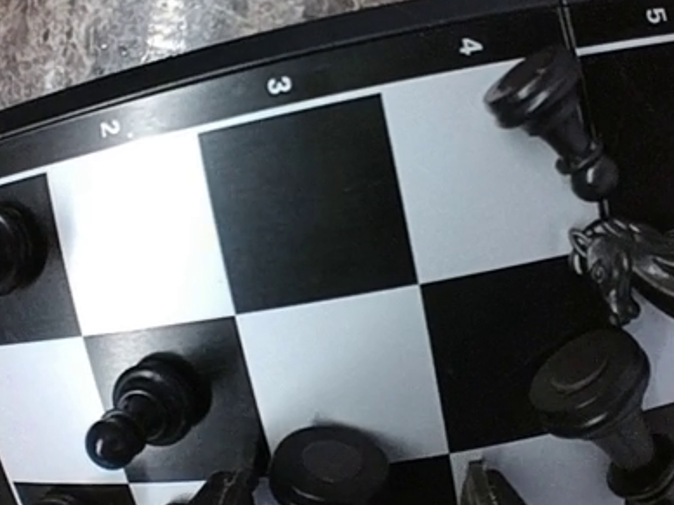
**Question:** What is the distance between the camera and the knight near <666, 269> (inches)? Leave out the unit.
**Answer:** 3.2

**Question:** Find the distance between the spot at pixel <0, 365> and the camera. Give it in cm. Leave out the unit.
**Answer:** 11.0

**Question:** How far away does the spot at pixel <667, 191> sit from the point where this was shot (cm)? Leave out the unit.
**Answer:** 8.9

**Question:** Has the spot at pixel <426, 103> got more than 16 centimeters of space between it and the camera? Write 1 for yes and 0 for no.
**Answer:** 0

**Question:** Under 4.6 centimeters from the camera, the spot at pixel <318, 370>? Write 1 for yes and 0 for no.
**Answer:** 0

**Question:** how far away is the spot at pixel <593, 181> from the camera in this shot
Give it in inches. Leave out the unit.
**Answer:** 3.3

